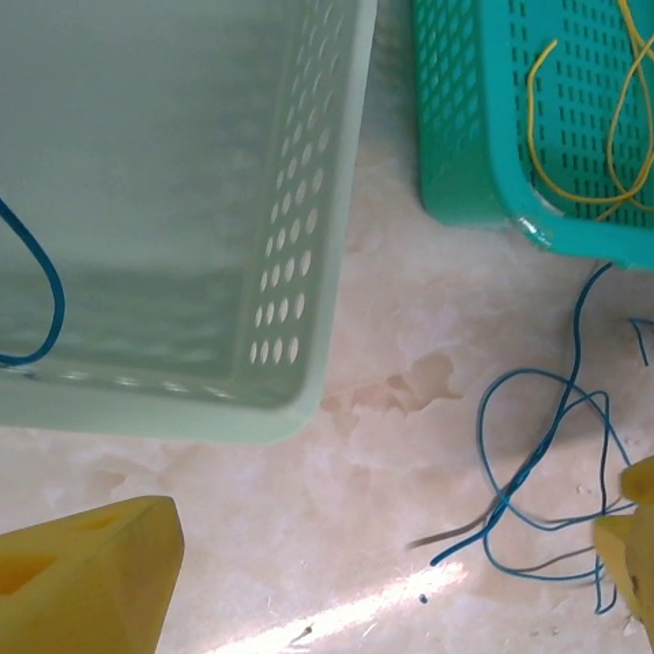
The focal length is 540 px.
Operator: Would the pale green perforated plastic basket at pixel (169, 139) have to shift to the right or to the left to be centred horizontally in the shot?
Robot: right
Operator: Moving forward 8 cm, would the gripper's fingertips go farther than the pale green perforated plastic basket at pixel (169, 139)?
Robot: no
